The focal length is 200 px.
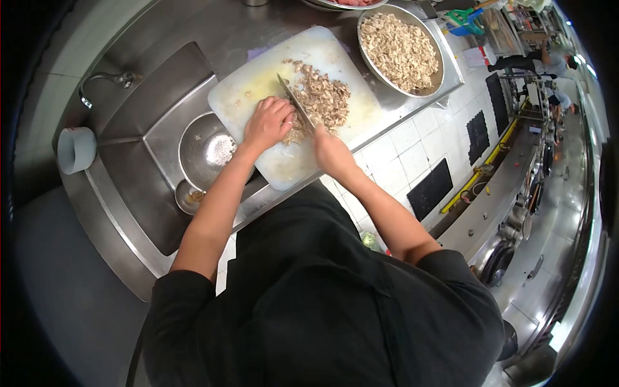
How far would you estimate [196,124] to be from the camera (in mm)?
687

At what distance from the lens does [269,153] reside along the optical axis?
19.53 inches

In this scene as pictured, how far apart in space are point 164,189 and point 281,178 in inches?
25.68

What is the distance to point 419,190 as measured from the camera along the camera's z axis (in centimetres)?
168.4

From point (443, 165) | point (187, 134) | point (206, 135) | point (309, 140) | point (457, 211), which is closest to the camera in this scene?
point (309, 140)

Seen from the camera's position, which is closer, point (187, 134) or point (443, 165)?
point (187, 134)

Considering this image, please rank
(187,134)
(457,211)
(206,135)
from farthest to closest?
(457,211) > (206,135) > (187,134)

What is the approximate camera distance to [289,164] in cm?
51.6

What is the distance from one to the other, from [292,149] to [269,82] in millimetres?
194

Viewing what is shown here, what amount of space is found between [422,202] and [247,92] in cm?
184.0

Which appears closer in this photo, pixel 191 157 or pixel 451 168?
pixel 191 157

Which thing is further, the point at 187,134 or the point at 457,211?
the point at 457,211

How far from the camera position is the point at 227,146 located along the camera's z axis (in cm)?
81.4

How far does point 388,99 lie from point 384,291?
22.59 inches

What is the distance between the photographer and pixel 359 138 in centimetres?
55.2

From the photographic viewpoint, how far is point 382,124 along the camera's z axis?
568 mm

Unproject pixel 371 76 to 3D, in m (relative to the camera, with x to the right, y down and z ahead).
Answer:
(0.182, -0.342, 0.525)

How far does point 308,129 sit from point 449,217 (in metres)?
2.261

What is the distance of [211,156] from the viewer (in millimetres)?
796

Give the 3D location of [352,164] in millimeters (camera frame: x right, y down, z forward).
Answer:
(85, -47, 420)

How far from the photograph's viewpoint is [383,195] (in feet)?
1.259

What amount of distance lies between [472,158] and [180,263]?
272.4 centimetres

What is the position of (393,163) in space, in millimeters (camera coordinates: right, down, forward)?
(693, -201, 1598)
